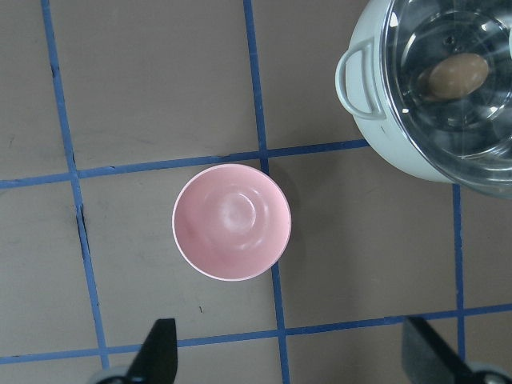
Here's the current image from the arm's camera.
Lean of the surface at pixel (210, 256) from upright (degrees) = 24
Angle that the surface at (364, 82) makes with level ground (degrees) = 76
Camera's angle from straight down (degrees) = 7
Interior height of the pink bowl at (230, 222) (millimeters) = 46
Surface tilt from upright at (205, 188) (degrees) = 34
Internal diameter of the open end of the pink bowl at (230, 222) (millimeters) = 124
